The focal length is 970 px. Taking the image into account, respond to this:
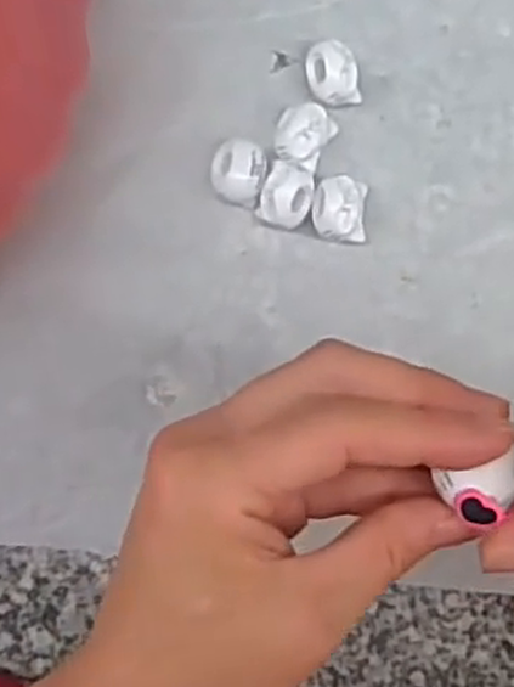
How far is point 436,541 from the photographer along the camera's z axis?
250 mm

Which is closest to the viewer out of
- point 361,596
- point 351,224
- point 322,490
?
point 361,596

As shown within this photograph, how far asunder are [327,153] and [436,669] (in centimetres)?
21.9

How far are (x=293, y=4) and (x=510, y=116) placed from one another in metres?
0.103

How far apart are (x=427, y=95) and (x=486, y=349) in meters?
0.111

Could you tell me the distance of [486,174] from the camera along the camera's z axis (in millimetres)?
414

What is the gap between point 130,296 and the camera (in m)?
0.403

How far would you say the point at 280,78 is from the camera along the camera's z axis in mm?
413

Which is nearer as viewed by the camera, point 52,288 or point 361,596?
point 361,596

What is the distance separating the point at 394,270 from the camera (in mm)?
407

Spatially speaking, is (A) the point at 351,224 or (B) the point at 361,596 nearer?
(B) the point at 361,596

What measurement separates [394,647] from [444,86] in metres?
0.237

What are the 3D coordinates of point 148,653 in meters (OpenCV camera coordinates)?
(-0.026, 0.076, 0.234)

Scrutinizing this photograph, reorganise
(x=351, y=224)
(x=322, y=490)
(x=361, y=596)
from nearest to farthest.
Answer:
(x=361, y=596), (x=322, y=490), (x=351, y=224)

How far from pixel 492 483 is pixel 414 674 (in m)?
0.175

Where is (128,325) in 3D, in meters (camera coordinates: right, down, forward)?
(-0.052, -0.007, 0.402)

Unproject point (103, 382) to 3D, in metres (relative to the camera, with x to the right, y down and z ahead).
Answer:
(-0.062, 0.016, 0.400)

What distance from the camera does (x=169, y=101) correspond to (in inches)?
16.06

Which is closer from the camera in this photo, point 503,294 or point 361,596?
point 361,596

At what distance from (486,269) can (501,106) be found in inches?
2.80

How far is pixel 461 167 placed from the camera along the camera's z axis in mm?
414

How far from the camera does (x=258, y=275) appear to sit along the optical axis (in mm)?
407

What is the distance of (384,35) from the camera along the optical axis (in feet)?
1.374
